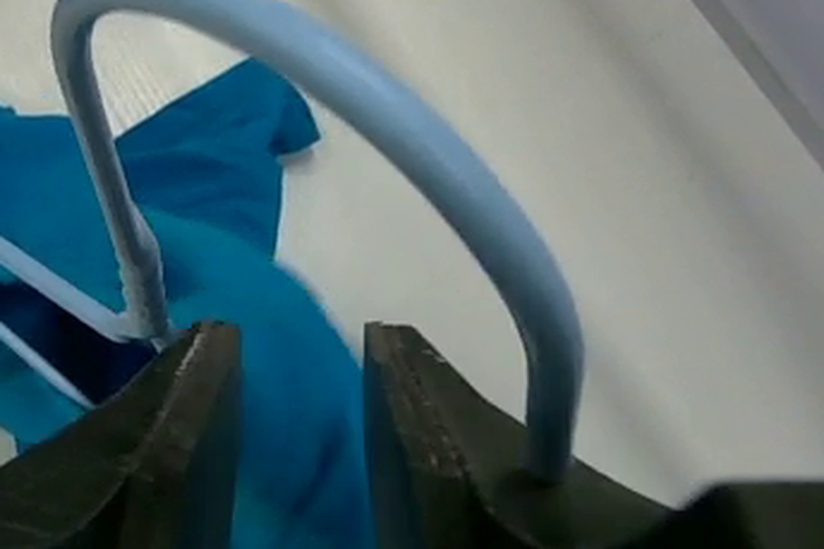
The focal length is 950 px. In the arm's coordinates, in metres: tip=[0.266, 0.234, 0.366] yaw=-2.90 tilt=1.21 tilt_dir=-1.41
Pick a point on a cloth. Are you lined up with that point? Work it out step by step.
Cloth: at (192, 147)
Where the gripper would land if it went straight down: (156, 483)
Gap right in the picture ≈ 0.008 m
Gap up in the picture ≈ 0.170 m
Picture right, in the arm's axes = (cos(yaw), sin(yaw)) = (cos(-2.90), sin(-2.90)) = (-0.971, -0.239)
Picture up, in the arm's axes = (-sin(yaw), cos(yaw)) = (0.239, -0.971)
Move = gap right × picture right + gap up × picture up = 0.008 × (-0.971, -0.239) + 0.170 × (0.239, -0.971) = (0.033, -0.167) m
Target = tip + move = (0.266, 0.234) + (0.033, -0.167) = (0.299, 0.067) m
Length of the move = √(0.033² + (-0.167)²) = 0.170 m
Lined up (within 0.02 m)? 0.170 ≥ 0.02, so no
